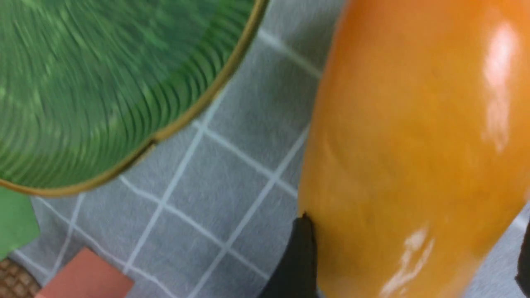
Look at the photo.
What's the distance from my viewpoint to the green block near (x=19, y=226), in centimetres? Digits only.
21

